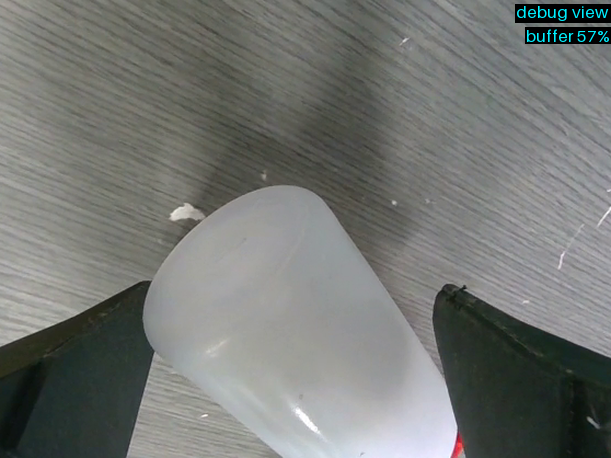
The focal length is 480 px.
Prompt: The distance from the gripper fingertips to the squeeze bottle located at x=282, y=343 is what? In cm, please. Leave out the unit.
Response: 2.9

